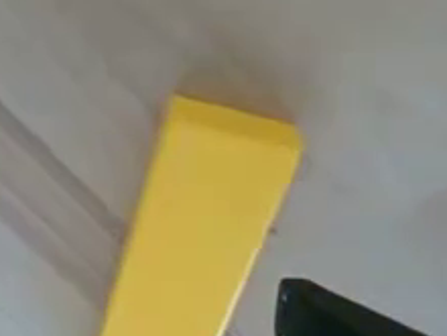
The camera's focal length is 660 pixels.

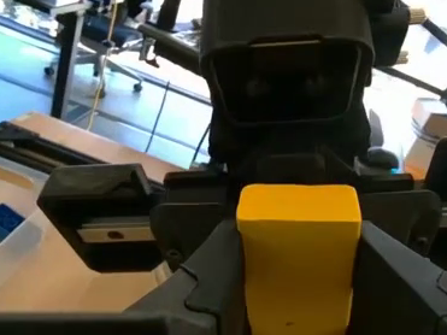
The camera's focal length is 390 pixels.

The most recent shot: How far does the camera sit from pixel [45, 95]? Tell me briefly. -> Maybe 2.736 m.
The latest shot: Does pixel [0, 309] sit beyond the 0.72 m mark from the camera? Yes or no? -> No
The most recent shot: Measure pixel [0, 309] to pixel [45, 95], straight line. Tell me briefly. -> ~2.570 m
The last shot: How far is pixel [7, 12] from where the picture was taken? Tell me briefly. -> Looks like 3.344 m.
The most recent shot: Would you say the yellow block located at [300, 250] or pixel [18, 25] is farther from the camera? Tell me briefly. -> Pixel [18, 25], by depth.
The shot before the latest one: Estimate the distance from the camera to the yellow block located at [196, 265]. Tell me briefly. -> Roughly 0.150 m.
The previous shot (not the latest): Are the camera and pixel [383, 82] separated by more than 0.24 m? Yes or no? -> No
